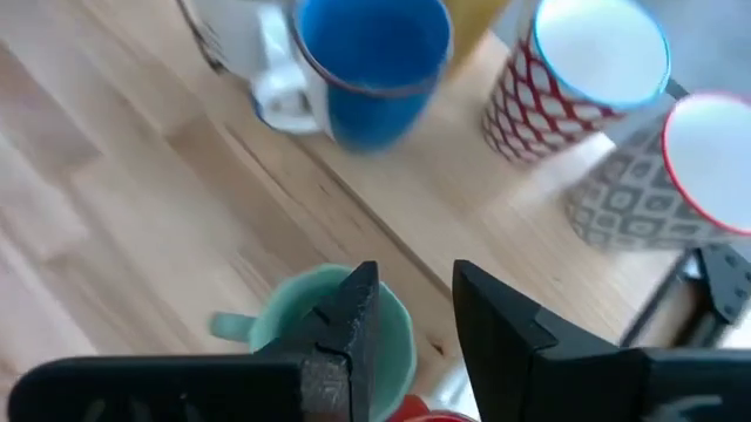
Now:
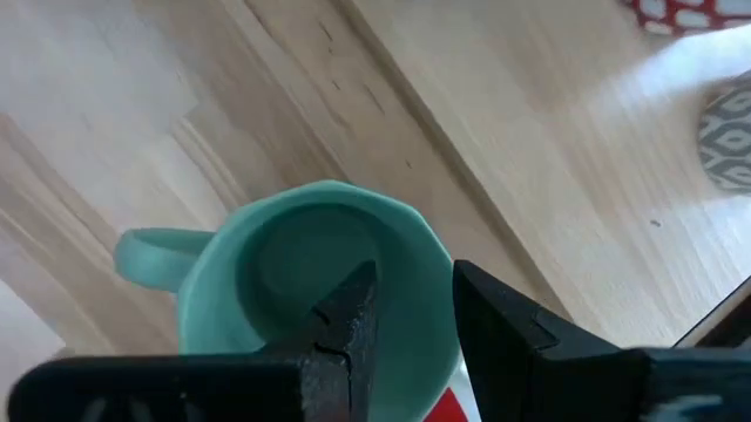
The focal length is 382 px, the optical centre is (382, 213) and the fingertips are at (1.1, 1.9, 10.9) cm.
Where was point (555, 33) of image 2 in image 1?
[458, 171]
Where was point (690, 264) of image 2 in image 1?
[592, 304]
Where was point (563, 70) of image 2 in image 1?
[467, 192]
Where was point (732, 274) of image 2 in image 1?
[627, 308]
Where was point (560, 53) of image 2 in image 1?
[462, 181]
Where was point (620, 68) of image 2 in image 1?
[505, 186]
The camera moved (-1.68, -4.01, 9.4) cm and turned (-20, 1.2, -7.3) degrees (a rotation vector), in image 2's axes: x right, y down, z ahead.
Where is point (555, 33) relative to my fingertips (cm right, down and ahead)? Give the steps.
Same point in image 1: (458, 171)
Lens distortion: small
Without the rotation = (458, 171) rotated by (20, -1.2, 7.3) degrees = (471, 36)
Shift in x = 471 - 555 = -84 px
Pixels from centre = 471 - 382 = 89 px
Depth = (focal length × move right - pixels from centre × move ahead) / shift = (382 × (-1.68) - 89 × 9.4) / (-84) = (-641.76 - 836.6) / (-84) = -1478.36 / (-84) = 17.6 cm
Right of the camera ≈ 8.1 cm
Down from the camera ≈ -8.4 cm
From the fingertips = (right, down, depth) - fingertips = (8.1, -8.4, 17.6) - (1.1, 1.9, 10.9) = (7.0, -10.3, 6.7) cm
Is that point where the fingertips would close? no
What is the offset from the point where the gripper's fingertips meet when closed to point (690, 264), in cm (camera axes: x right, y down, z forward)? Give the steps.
Same point in image 1: (592, 304)
Lens distortion: small
Without the rotation = (592, 304) rotated by (20, -1.2, 7.3) degrees = (571, 193)
Shift in x = 571 - 690 = -119 px
Pixels from centre = 571 - 382 = 189 px
Depth = (focal length × move right - pixels from centre × move ahead) / shift = (382 × (-1.68) - 189 × 9.4) / (-119) = (-641.76 - 1776.6) / (-119) = -2418.36 / (-119) = 20.3 cm
Right of the camera ≈ 16.6 cm
Down from the camera ≈ 2.8 cm
From the fingertips = (right, down, depth) - fingertips = (16.6, 2.8, 20.3) - (1.1, 1.9, 10.9) = (15.5, 0.9, 9.4) cm
Is that point where the fingertips would close? no
